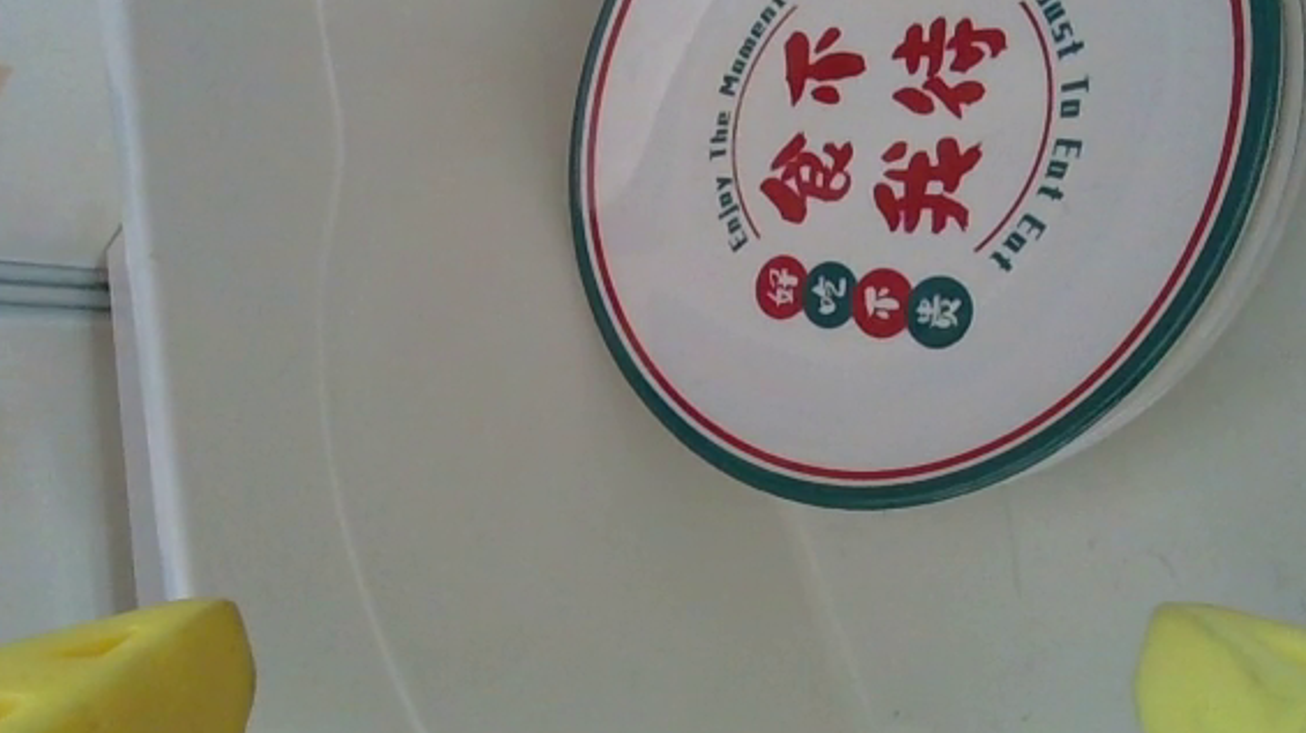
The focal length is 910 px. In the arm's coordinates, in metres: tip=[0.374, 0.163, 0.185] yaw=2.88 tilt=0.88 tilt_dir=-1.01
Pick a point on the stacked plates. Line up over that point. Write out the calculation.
Stacked plates: pixel (918, 116)
Going straight down, the gripper lands at: (1149, 508)
Offset right in the picture ≈ -0.035 m
Offset up in the picture ≈ 0.093 m
Picture right, in the arm's axes = (cos(yaw), sin(yaw)) = (cos(2.88), sin(2.88)) = (-0.966, 0.259)
Picture up, in the arm's axes = (-sin(yaw), cos(yaw)) = (-0.259, -0.966)
Move = offset right * picture right + offset up * picture up = -0.035 * (-0.966, 0.259) + 0.093 * (-0.259, -0.966) = (0.010, -0.099) m
Target = tip + move = (0.374, 0.163) + (0.010, -0.099) = (0.384, 0.064) m
Distance to move = sqrt(0.010^2 + (-0.099)^2) = 0.100 m
Lined up already (within 0.02 m)? 0.100 >= 0.02, so no
